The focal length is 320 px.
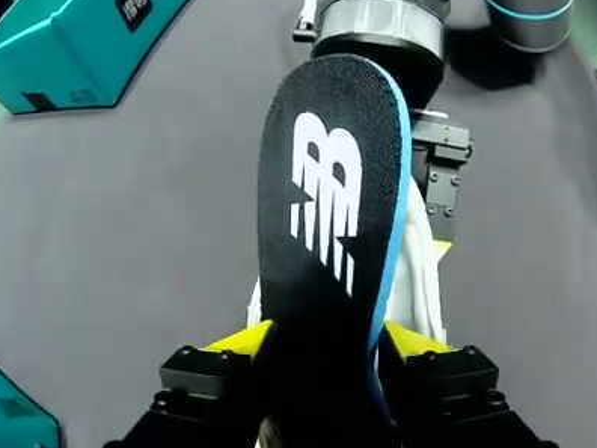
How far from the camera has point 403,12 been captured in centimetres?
11.2

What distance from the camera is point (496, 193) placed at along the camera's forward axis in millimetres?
235

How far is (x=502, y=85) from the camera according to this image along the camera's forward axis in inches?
10.67

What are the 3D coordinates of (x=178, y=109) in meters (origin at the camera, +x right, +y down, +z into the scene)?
(-0.128, -0.116, 0.301)

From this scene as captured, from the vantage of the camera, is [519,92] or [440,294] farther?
[519,92]

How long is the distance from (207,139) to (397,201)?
0.769 feet

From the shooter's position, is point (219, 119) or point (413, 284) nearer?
point (413, 284)

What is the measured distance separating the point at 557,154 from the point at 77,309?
19.59 inches

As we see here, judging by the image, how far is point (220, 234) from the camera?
25.2 centimetres

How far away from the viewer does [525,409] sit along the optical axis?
0.573 feet

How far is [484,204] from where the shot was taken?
0.234m

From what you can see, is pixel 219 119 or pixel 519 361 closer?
pixel 519 361

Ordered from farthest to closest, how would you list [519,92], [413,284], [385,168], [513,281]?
[519,92] > [513,281] > [413,284] > [385,168]

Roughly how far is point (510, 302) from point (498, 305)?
0.012 meters

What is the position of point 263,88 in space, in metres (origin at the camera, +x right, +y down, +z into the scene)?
(-0.038, -0.134, 0.297)

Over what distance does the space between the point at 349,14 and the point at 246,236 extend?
0.581 feet

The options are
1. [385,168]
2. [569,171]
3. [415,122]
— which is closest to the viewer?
[385,168]

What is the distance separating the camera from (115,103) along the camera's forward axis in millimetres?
318

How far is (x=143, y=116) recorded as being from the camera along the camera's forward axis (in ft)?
1.001

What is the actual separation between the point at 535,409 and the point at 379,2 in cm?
30.3

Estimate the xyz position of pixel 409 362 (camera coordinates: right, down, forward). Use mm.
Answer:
(31, 40, 82)

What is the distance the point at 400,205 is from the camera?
3.67 inches

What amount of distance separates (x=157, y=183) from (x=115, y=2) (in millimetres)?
220
